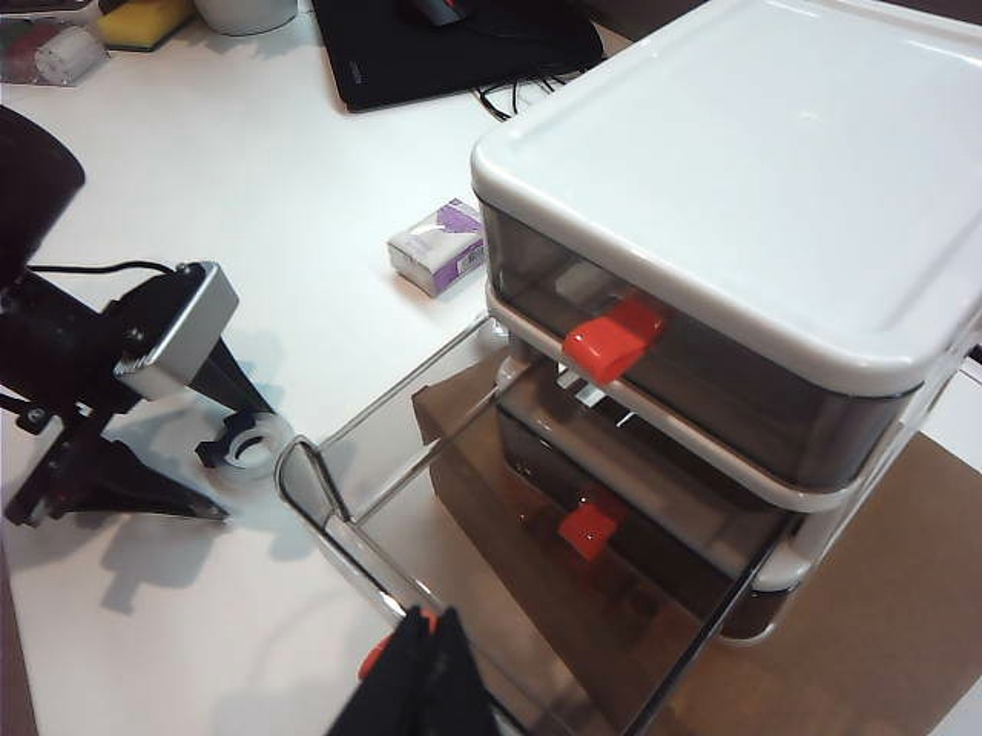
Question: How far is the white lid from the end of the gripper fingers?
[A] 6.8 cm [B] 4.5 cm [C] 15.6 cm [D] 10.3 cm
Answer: C

